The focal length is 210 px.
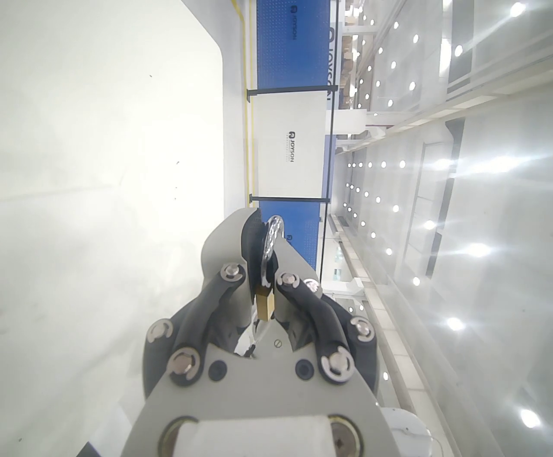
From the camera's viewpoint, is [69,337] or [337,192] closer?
[69,337]

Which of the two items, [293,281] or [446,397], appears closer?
[293,281]

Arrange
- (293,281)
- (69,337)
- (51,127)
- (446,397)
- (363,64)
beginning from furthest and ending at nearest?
(363,64), (446,397), (69,337), (51,127), (293,281)

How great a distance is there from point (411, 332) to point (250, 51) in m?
6.716

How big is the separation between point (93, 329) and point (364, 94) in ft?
28.118

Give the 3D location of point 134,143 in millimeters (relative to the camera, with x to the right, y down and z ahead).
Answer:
(-181, -113, 270)

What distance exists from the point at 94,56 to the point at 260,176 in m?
2.888

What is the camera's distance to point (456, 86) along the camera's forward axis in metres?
3.682

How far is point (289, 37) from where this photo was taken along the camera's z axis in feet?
7.276

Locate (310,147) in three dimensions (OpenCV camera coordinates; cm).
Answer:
(55.1, -104.5, 268.1)

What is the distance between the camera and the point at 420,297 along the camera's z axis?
191.94 inches

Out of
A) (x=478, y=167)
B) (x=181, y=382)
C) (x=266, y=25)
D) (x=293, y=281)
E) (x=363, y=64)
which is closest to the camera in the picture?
(x=181, y=382)

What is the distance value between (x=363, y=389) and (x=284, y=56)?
304.1 cm

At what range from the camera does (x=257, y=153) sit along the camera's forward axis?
9.549 ft

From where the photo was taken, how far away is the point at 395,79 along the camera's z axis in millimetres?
5539

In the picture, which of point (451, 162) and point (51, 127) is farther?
point (451, 162)

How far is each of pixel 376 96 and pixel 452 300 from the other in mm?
6128

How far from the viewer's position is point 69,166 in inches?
7.57

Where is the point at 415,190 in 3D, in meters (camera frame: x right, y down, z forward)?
(3.810, -0.960, 5.194)

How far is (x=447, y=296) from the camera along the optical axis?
4.098 meters

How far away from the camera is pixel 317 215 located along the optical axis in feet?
9.797

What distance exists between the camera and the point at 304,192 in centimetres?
293.9

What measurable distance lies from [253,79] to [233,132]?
2.395 ft
